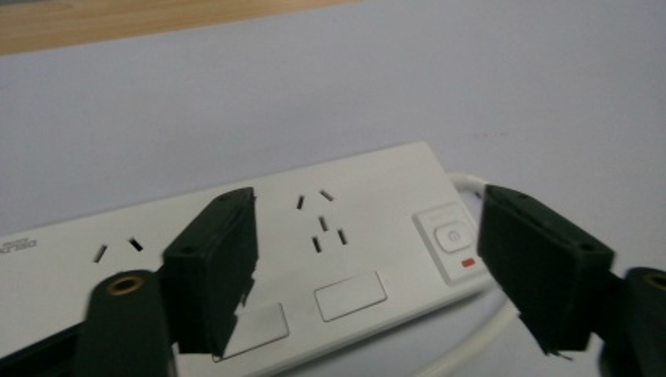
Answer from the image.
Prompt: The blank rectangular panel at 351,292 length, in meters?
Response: My estimate is 0.03 meters.

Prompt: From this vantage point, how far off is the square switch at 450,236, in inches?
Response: Around 7 inches.

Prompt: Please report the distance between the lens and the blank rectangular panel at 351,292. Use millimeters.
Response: Roughly 146 millimeters from the viewpoint.

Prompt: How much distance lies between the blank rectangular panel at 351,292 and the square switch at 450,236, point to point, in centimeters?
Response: Around 6 centimeters.

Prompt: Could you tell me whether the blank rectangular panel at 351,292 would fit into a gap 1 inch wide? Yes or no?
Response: yes

